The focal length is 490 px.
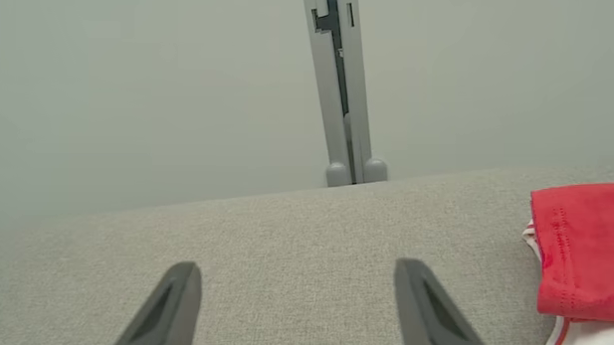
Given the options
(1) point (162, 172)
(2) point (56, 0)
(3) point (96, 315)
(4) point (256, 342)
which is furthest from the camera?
(1) point (162, 172)

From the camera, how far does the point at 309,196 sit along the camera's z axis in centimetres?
52.9

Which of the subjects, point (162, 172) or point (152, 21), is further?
point (162, 172)

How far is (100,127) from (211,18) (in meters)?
0.309

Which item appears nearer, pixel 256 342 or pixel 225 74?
pixel 256 342

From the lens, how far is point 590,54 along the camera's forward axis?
0.799 m

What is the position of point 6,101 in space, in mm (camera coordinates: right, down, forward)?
(-581, -138, 936)

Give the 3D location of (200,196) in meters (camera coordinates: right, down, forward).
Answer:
(-0.214, 0.048, 0.979)

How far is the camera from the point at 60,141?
3.162 ft

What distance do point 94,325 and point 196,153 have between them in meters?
0.597

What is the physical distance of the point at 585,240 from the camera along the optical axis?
0.311m

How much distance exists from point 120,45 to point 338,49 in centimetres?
37.8

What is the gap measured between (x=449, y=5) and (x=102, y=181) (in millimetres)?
719

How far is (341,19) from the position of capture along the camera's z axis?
0.830 m

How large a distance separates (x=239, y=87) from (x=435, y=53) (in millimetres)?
332

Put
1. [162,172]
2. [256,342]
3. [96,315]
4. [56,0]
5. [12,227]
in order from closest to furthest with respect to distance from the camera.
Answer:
1. [256,342]
2. [96,315]
3. [12,227]
4. [56,0]
5. [162,172]

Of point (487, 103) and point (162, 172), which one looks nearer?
point (487, 103)

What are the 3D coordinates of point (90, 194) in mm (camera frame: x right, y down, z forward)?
(-455, 45, 1007)

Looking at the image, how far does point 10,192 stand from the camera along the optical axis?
1.026 meters

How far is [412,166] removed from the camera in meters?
0.912

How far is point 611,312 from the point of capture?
256 millimetres

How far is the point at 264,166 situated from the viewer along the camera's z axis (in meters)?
0.945

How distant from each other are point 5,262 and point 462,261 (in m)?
0.463
